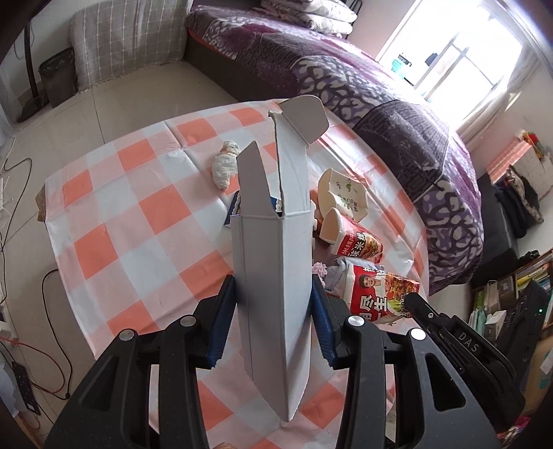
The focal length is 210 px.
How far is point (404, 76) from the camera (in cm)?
290.2
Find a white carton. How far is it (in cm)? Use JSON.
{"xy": [271, 245], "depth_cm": 9.2}
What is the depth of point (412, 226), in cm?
39.9
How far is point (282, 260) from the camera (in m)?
0.089
